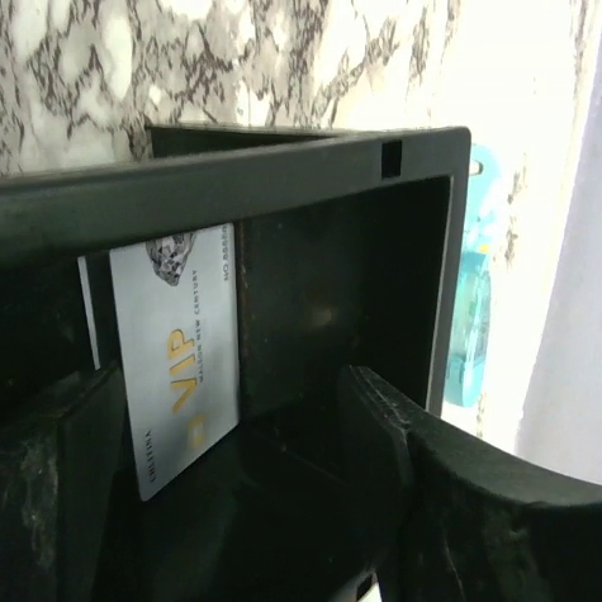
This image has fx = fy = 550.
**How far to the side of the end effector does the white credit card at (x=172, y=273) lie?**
0.018 m left to line up with the white credit card.

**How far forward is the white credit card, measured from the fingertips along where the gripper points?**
About 0.033 m, forward only.

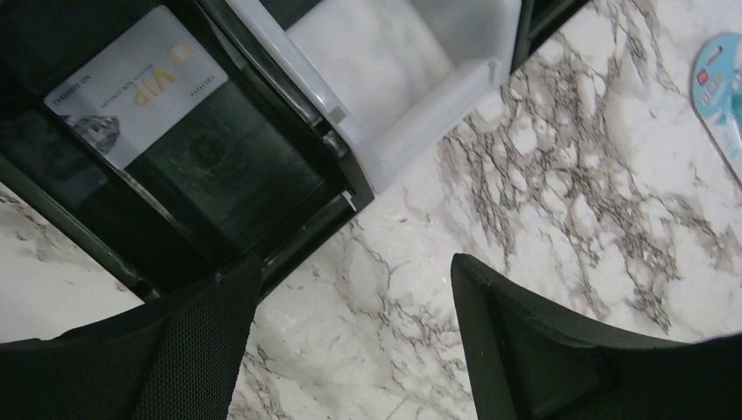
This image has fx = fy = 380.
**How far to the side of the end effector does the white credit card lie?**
0.139 m left to line up with the white credit card.

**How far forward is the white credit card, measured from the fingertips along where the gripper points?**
About 0.123 m, forward only.

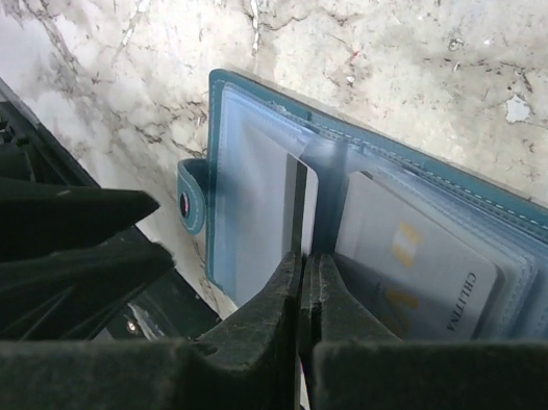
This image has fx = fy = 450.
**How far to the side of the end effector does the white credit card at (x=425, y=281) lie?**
0.033 m right to line up with the white credit card at (x=425, y=281).

